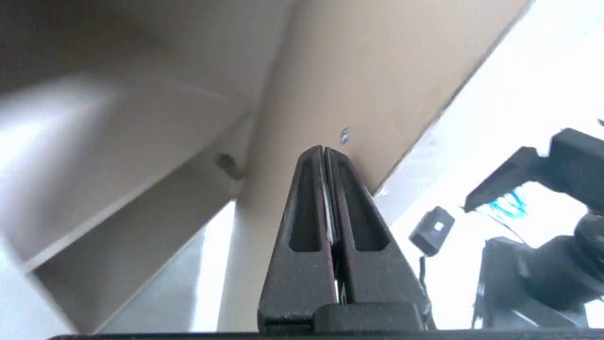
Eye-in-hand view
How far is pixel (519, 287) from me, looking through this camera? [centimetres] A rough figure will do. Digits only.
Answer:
37
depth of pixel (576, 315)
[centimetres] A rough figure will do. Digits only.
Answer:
34
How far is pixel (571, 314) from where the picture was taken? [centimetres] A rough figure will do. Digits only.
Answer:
34
